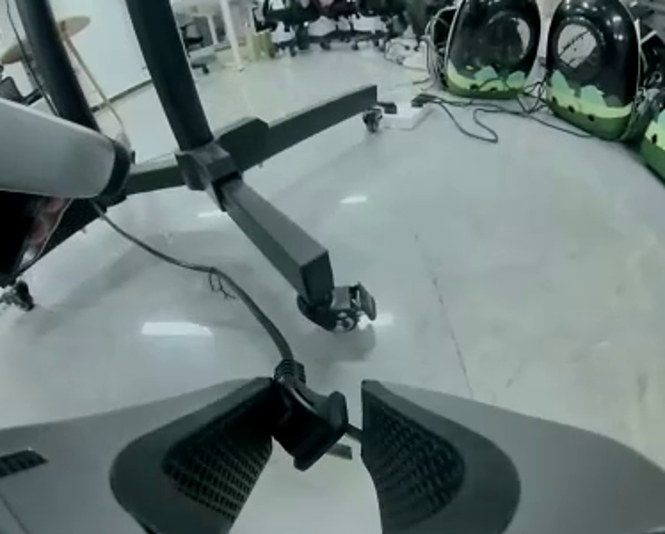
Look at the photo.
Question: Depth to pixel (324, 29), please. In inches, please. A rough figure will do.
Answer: ~108 in

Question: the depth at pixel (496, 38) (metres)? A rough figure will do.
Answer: ~0.56 m

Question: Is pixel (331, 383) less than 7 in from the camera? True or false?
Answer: false

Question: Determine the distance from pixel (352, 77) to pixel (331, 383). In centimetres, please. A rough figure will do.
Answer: ~140 cm

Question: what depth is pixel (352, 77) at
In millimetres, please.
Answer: ~1163 mm

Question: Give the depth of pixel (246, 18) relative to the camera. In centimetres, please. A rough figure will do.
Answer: ~223 cm

